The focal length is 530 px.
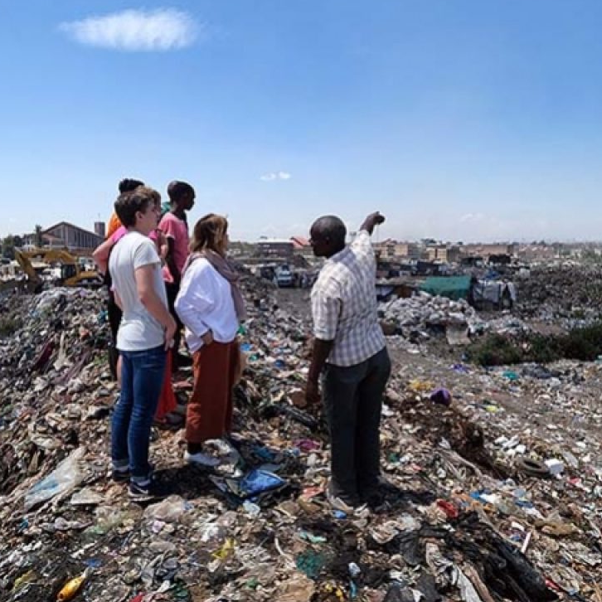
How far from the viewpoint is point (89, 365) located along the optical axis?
4957mm

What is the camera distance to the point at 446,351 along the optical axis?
12.2 meters

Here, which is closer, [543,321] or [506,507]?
[506,507]

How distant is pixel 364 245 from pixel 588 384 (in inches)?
309

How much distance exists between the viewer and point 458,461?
4.20 m

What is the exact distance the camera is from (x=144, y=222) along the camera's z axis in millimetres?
2632

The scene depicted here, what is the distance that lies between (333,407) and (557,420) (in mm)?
5223

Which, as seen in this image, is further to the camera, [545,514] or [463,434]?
[463,434]

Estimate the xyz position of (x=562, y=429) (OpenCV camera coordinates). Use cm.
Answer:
(320, 157, 642)

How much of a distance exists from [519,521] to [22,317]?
10.1 m

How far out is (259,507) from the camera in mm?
2698

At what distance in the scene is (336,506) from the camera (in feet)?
9.05

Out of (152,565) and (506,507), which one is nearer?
(152,565)

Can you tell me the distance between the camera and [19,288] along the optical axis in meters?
15.0

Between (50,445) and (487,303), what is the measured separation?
19701 mm

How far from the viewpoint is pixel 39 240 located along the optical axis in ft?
140

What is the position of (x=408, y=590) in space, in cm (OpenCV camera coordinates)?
(43, 117, 211)

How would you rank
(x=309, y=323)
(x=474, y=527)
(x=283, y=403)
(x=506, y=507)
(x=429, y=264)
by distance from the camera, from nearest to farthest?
(x=474, y=527)
(x=506, y=507)
(x=283, y=403)
(x=309, y=323)
(x=429, y=264)

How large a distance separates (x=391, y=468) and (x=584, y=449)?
129 inches

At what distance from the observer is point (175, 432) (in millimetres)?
3435

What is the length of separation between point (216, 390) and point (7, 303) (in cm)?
1311

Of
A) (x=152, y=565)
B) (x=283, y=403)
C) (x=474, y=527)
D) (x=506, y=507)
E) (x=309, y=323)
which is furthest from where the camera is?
(x=309, y=323)

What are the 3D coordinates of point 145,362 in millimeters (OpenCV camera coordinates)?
(-756, 301, 2583)
